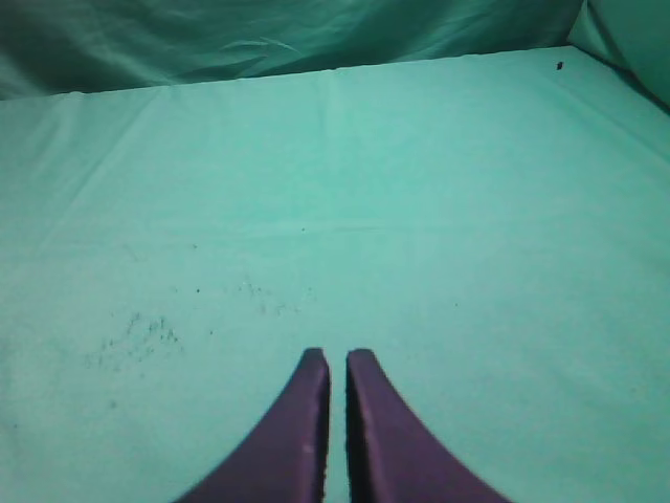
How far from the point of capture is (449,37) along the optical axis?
0.670m

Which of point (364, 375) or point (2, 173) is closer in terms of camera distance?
point (364, 375)

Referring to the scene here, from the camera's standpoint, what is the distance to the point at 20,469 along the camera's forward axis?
0.869 feet

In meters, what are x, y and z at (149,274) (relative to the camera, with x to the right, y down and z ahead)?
(-0.139, 0.030, 0.380)

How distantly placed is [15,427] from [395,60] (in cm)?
58.8

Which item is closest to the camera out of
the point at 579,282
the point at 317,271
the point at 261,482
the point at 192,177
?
the point at 261,482

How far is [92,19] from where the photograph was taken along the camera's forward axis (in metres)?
0.699

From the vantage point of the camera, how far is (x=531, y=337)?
0.956 feet

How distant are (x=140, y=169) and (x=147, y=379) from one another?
276 mm

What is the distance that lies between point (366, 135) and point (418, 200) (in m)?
0.128

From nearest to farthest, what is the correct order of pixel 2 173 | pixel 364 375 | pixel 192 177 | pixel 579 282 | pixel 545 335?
pixel 364 375 → pixel 545 335 → pixel 579 282 → pixel 192 177 → pixel 2 173

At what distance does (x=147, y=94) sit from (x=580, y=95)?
525mm

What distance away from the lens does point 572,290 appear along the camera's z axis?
1.037 ft

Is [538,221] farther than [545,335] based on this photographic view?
Yes

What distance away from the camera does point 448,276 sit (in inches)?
13.38

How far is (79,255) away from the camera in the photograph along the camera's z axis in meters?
0.411

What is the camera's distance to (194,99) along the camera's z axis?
650 millimetres

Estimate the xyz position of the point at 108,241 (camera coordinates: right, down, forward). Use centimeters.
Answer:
(-18.7, 0.7, 42.2)

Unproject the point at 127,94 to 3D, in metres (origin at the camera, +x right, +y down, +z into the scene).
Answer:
(-0.283, -0.186, 0.696)

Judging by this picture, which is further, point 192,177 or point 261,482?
point 192,177

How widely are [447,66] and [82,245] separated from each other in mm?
451

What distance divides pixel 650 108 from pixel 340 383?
1.312ft

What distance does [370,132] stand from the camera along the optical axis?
0.518 meters
